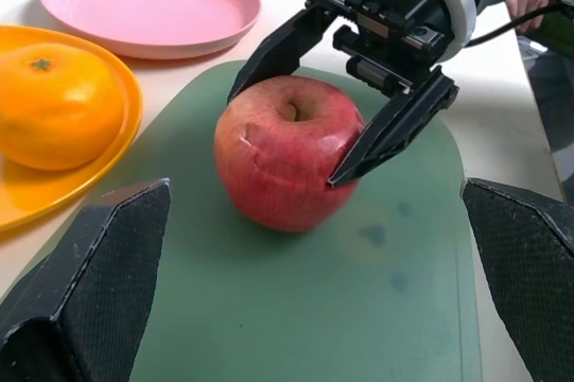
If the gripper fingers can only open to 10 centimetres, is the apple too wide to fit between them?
no
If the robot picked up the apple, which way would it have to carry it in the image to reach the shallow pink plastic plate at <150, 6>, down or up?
up
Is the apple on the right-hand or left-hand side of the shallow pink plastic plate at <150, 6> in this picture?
right
